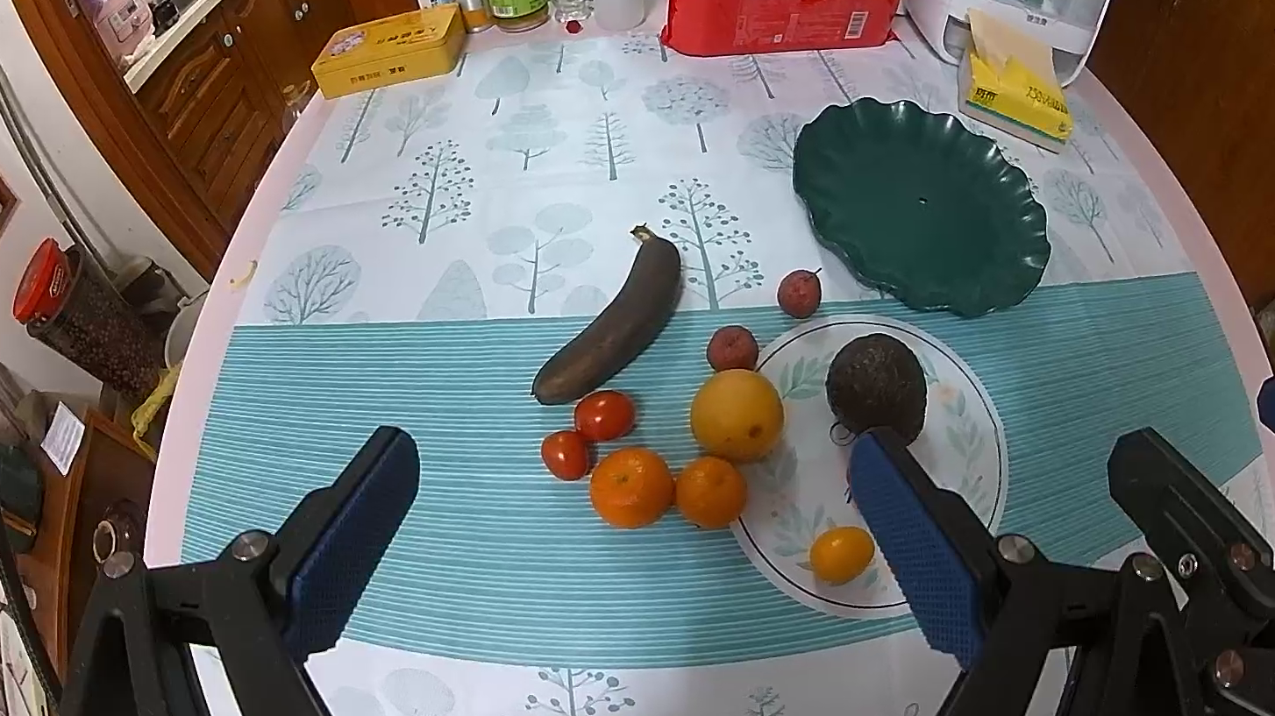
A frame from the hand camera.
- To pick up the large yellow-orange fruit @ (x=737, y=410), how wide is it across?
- Roughly 5.1 centimeters.
